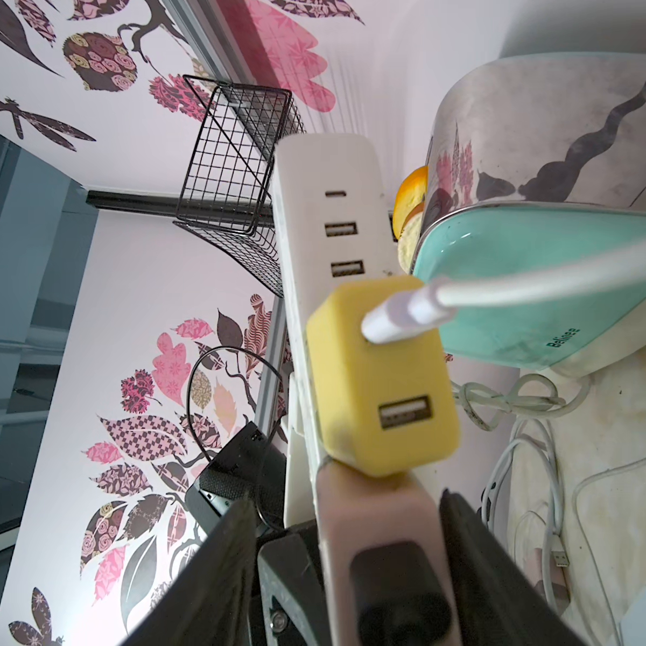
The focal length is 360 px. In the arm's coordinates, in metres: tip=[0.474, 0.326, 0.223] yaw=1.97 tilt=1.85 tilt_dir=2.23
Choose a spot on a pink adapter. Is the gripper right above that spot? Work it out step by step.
Pink adapter: pixel (375, 536)
Going straight down, the gripper lands: right of the picture
Offset right in the picture ≈ -0.009 m
Offset up in the picture ≈ -0.022 m
Picture right, in the arm's axes = (cos(yaw), sin(yaw)) = (cos(1.97), sin(1.97)) = (-0.389, 0.921)
Picture up, in the arm's axes = (-sin(yaw), cos(yaw)) = (-0.921, -0.389)
Move = offset right × picture right + offset up × picture up = -0.009 × (-0.389, 0.921) + (-0.022) × (-0.921, -0.389) = (0.024, 0.000) m
Target = tip + move = (0.474, 0.326) + (0.024, 0.000) = (0.498, 0.326) m
Length of the move = √(0.024² + 0.000²) = 0.024 m
Lined up (within 0.02 m)? 0.024 ≥ 0.02, so no
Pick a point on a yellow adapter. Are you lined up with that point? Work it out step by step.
Yellow adapter: pixel (378, 386)
Going straight down, the gripper lands: right of the picture
Offset right in the picture ≈ 0.012 m, after correcting for the viewing angle (in raw pixels, the point is left of the landing spot)
Offset up in the picture ≈ -0.039 m
Picture right, in the arm's axes = (cos(yaw), sin(yaw)) = (cos(1.97), sin(1.97)) = (-0.389, 0.921)
Picture up, in the arm's axes = (-sin(yaw), cos(yaw)) = (-0.921, -0.389)
Move = offset right × picture right + offset up × picture up = 0.012 × (-0.389, 0.921) + (-0.039) × (-0.921, -0.389) = (0.031, 0.026) m
Target = tip + move = (0.474, 0.326) + (0.031, 0.026) = (0.505, 0.352) m
Length of the move = √(0.031² + 0.026²) = 0.040 m
Lined up (within 0.02 m)? 0.040 ≥ 0.02, so no
